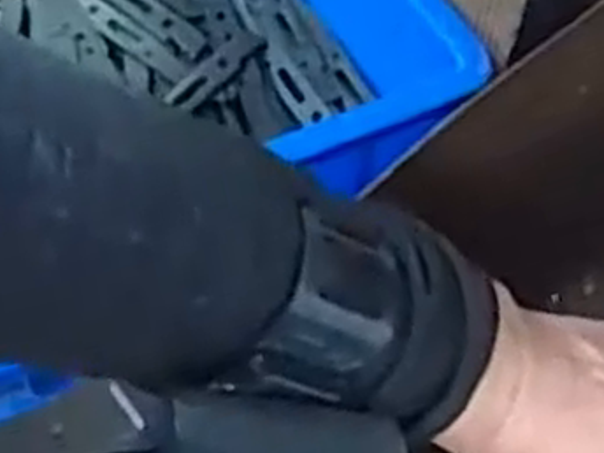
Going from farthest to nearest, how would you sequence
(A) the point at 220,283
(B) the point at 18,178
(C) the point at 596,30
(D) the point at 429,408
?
1. (C) the point at 596,30
2. (D) the point at 429,408
3. (A) the point at 220,283
4. (B) the point at 18,178

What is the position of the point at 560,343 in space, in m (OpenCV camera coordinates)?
(0.083, 0.037, 0.423)

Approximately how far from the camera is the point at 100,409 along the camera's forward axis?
1.326 m

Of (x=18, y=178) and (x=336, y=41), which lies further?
(x=336, y=41)

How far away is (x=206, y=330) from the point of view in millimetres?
341

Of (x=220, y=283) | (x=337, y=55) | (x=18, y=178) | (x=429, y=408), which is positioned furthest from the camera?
(x=337, y=55)

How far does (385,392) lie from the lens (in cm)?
37.4

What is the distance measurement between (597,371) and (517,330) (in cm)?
3.0

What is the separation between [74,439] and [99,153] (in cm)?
107.1

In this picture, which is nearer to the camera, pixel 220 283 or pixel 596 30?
pixel 220 283

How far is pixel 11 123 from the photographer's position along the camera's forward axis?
28.9cm

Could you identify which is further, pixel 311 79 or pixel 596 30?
pixel 311 79

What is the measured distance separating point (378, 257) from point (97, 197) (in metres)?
0.099

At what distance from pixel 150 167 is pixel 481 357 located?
0.123 metres

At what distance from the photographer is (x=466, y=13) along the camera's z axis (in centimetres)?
60.0

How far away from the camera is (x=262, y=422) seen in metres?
0.338

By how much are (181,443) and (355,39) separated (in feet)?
1.301

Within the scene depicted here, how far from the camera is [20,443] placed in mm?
1320

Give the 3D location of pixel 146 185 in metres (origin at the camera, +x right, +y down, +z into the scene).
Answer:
(-0.038, -0.010, 0.318)

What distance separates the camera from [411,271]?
377 mm

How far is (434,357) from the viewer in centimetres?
38.0

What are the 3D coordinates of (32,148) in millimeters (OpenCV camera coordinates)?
(-61, -18, 293)
